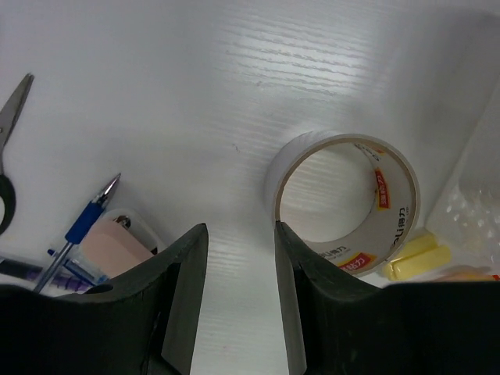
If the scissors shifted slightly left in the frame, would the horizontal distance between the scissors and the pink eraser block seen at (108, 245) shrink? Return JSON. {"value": "no"}
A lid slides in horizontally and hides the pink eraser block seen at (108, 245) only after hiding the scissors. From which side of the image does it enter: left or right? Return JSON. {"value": "left"}
